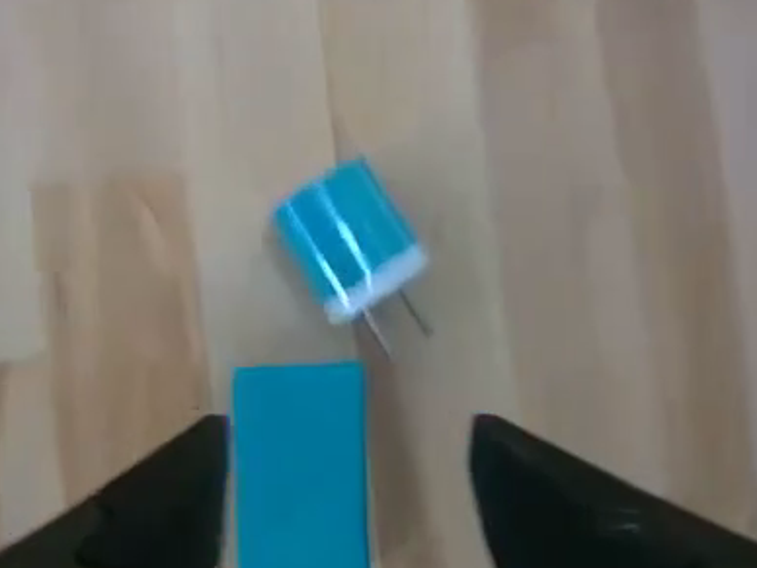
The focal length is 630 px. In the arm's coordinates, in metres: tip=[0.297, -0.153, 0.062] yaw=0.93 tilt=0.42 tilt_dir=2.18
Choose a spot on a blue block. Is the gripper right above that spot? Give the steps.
Blue block: pixel (299, 405)
Going straight down, the gripper lands at: (310, 414)
Error right in the picture ≈ -0.003 m
Error up in the picture ≈ 0.003 m
Picture right, in the arm's axes = (cos(yaw), sin(yaw)) = (cos(0.93), sin(0.93)) = (0.598, 0.802)
Picture up, in the arm's axes = (-sin(yaw), cos(yaw)) = (-0.802, 0.598)
Move = error right × picture right + error up × picture up = -0.003 × (0.598, 0.802) + 0.003 × (-0.802, 0.598) = (-0.004, -0.001) m
Goal = tip + move = (0.297, -0.153) + (-0.004, -0.001) = (0.293, -0.154) m
Length of the move = √((-0.004)² + (-0.001)²) = 0.004 m
Lined up (within 0.02 m)? 0.004 < 0.02, so yes
